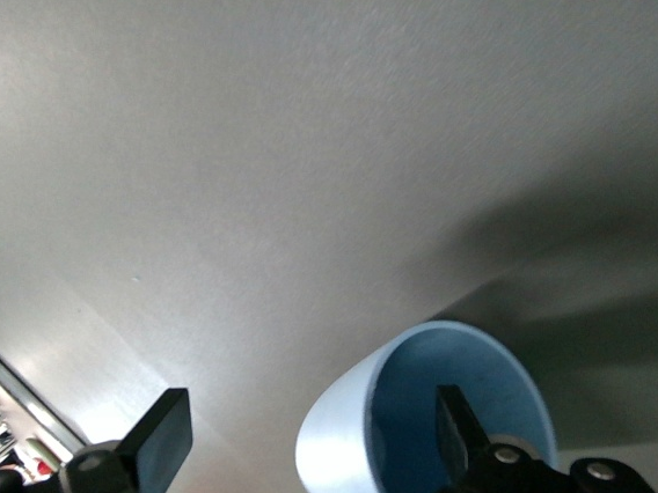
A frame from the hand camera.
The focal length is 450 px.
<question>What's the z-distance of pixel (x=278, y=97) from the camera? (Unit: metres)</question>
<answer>Approximately 0.170 metres</answer>
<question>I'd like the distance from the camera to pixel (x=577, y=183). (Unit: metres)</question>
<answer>Approximately 0.124 metres</answer>
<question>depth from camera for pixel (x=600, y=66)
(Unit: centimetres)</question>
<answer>Approximately 10.6 centimetres</answer>
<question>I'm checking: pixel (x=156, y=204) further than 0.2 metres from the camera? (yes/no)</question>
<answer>Yes</answer>
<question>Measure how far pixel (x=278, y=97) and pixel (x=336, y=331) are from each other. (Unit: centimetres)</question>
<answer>Approximately 11.9 centimetres</answer>
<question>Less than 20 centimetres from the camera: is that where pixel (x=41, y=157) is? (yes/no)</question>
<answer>No</answer>
